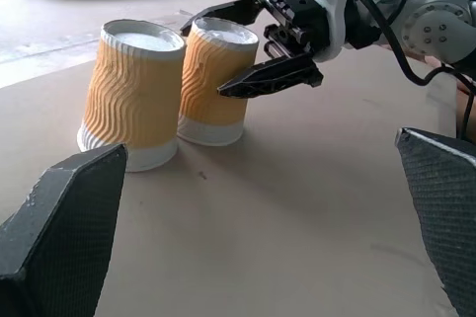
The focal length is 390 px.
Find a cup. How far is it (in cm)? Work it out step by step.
Position in the image: (133, 100)
Endpoints: (90, 85), (179, 106)
Size in the image = √((179 − 90)² + (106 − 85)²) = 91 px
Actual size ≈ 5.9 cm
Depth = focal length × actual size ÷ size in the image = 390 × 5.9 ÷ 91 = 25.3 cm
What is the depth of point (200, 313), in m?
0.187
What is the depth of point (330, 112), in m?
0.421
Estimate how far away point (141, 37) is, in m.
0.258
